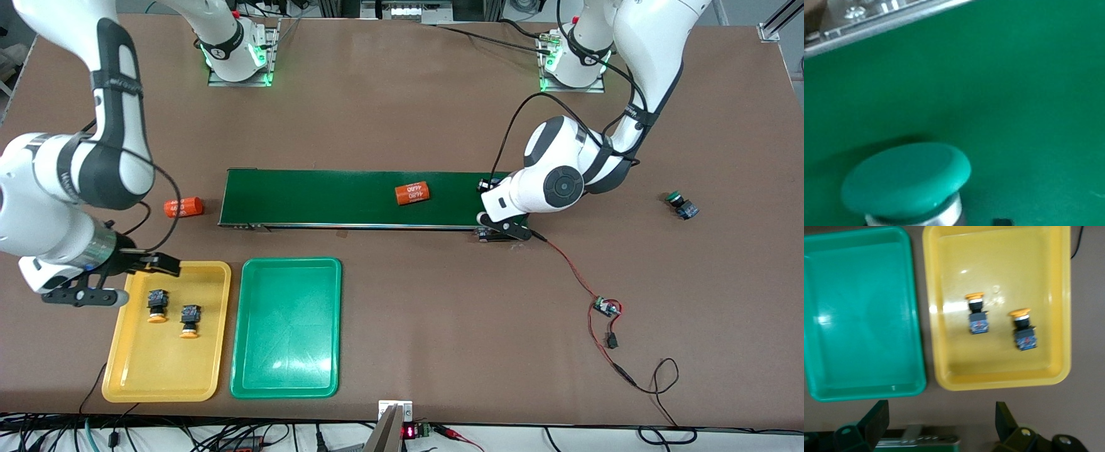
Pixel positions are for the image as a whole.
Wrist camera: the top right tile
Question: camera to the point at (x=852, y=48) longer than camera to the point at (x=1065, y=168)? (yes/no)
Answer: No

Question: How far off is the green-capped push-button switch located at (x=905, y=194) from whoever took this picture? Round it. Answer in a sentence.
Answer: Looking through the camera, the green-capped push-button switch located at (x=905, y=194) is about 13cm away.

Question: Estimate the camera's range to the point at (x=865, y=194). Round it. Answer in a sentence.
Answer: As far as I can tell, the point at (x=865, y=194) is 13cm from the camera.

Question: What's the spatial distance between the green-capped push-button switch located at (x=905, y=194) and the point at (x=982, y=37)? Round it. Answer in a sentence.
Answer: The green-capped push-button switch located at (x=905, y=194) and the point at (x=982, y=37) are 6cm apart.

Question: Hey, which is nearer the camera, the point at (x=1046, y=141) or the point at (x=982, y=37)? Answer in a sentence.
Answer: Between the point at (x=1046, y=141) and the point at (x=982, y=37), the one closer to the camera is the point at (x=982, y=37).

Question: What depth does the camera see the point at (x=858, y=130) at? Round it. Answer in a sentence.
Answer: The point at (x=858, y=130) sits 15cm from the camera.

